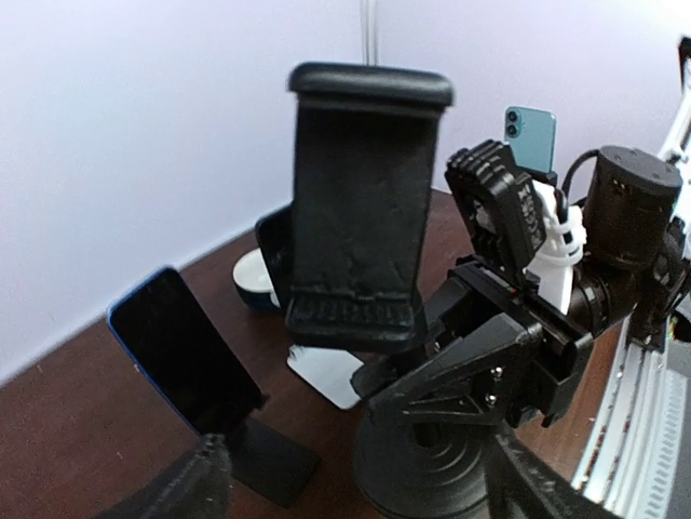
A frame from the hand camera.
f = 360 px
(1) Would it be accurate to say the blue-edged phone near [529, 127] is farther from the camera than the dark phone near [159, 323]?
Solution: yes
(2) Tallying items from right to left across the image, does the blue-edged phone near [529, 127] get tallied before the dark phone near [159, 323]?
Solution: yes
(3) Suppose the blue-edged phone near [529, 127] were carried across to the other side of the gripper. Would the gripper then be to the right of it, as the camera sees it?
Solution: yes
(4) If rows were numbered upward starting from the bottom edge, which of the dark phone near [159, 323] or the blue-edged phone near [529, 127] would be in a higher-numbered row?
Solution: the blue-edged phone
(5) Would the NumPy slice img[:, img.shape[1] // 2:] include the dark phone near [159, 323]?
Solution: no
